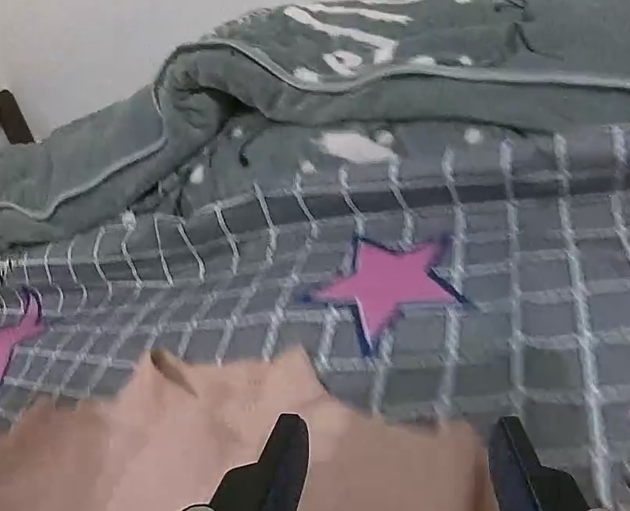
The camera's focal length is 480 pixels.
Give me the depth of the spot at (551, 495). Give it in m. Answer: approximately 0.073 meters
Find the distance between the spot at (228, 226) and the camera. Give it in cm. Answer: approximately 44.3 centimeters
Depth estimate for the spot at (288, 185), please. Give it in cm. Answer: approximately 41.1 centimeters
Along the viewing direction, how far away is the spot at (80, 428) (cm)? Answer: approximately 29.5 centimeters
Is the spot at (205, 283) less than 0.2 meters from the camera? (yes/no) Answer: no
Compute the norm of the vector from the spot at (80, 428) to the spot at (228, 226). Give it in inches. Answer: approximately 8.8 inches
